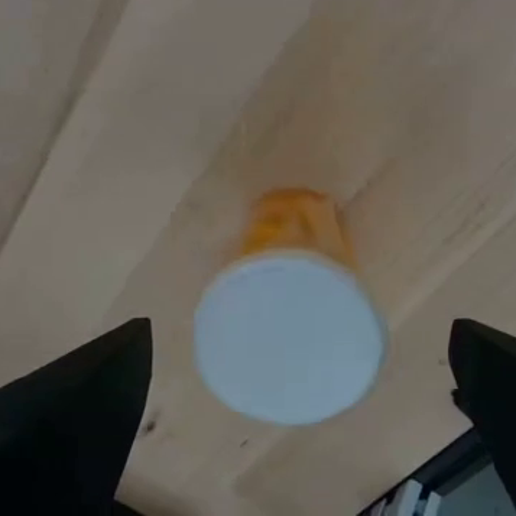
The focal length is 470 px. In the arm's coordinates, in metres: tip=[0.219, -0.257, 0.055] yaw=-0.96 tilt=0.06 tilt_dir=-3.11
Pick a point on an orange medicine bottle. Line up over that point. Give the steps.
Orange medicine bottle: pixel (291, 336)
Where the gripper would land: (309, 341)
Gap right in the picture ≈ -0.004 m
Gap up in the picture ≈ 0.004 m
Picture right, in the arm's axes = (cos(yaw), sin(yaw)) = (cos(-0.96), sin(-0.96)) = (0.574, -0.819)
Picture up, in the arm's axes = (-sin(yaw), cos(yaw)) = (0.819, 0.574)
Move = gap right × picture right + gap up × picture up = -0.004 × (0.574, -0.819) + 0.004 × (0.819, 0.574) = (0.001, 0.006) m
Goal = tip + move = (0.219, -0.257) + (0.001, 0.006) = (0.220, -0.251) m
Length of the move = √(0.001² + 0.006²) = 0.006 m
Already lined up (within 0.02 m)? 0.006 < 0.02, so yes
